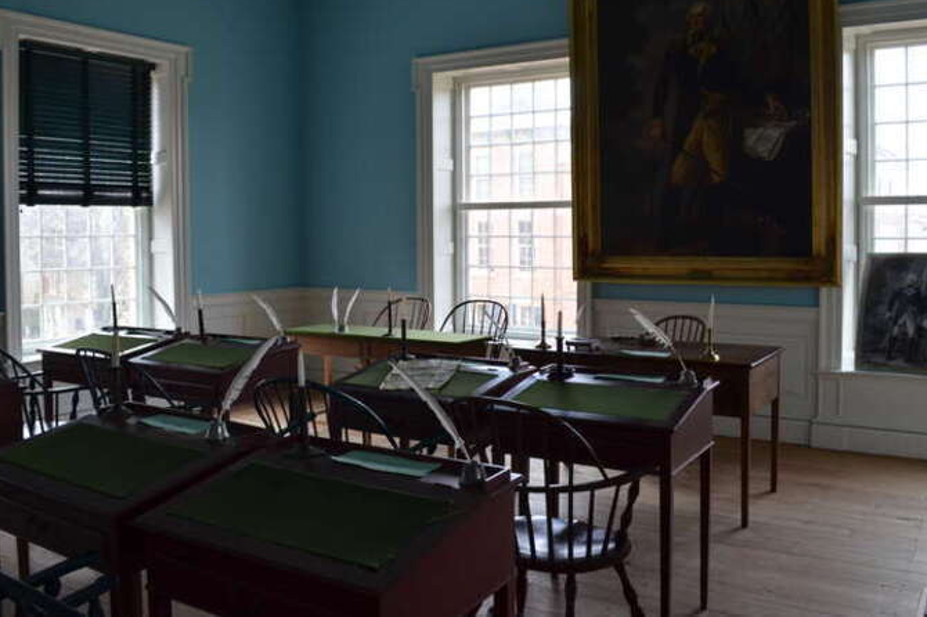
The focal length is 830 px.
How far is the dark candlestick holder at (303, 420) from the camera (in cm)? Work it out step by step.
Edge pixels: (295, 387), (310, 456)
True size ≈ 19.6 cm
Size in the image = √((310 - 295)² + (456 - 387)²) = 71 px
Distance = focal length · true size / size in the image = 830 · 19.6 / 71 = 229.1 cm
